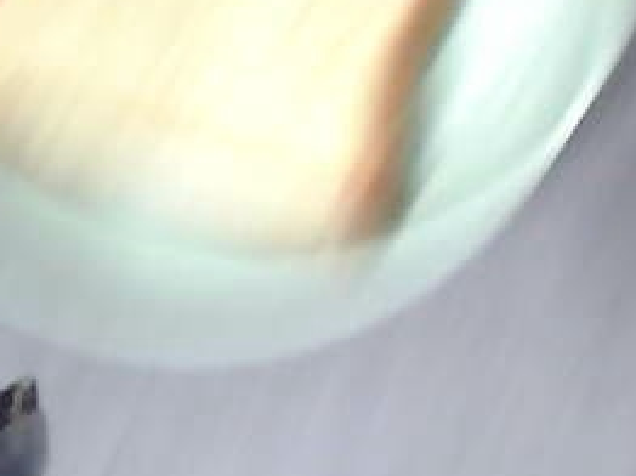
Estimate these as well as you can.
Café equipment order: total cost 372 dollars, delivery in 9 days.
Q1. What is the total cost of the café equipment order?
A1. The total cost is 372 dollars.

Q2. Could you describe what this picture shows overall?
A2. It is a blurry close-up of a pale greenish plate holding what looks like a slice of bread with a brown crust. The plate rests on a plain greyish-lilac surface. A small dark tip, probably part of the gripper, pokes in at the lower left.

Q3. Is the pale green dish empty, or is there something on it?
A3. It isn't empty; something that looks like a slice of bread is on it.

Q4. Point (375, 460) — depth, in inches? Digits only.
A4. 10.4

Q5. How far do you reckon the plate at (593, 83) is from point (336, 64), in inches? Digits only.
A5. 2.3

Q6. Give me the depth of the plate at (593, 83). I need it in inches. Digits only.
A6. 9.0

